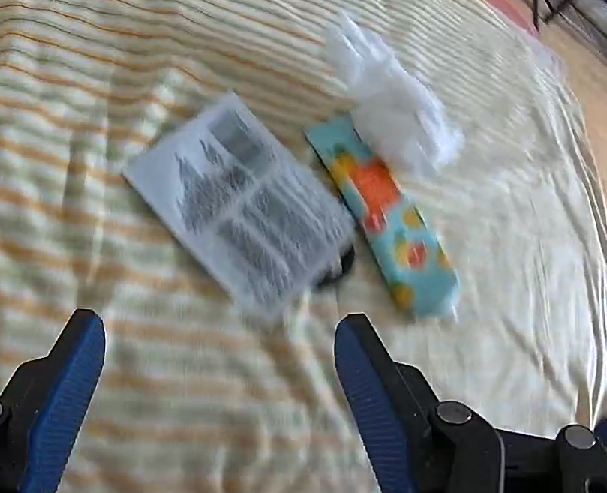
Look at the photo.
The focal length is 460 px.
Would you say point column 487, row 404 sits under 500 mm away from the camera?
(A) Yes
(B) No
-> A
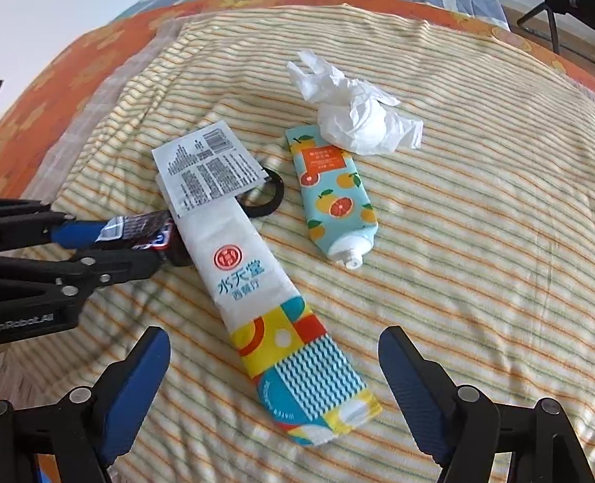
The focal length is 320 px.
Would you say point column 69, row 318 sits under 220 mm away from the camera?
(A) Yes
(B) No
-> A
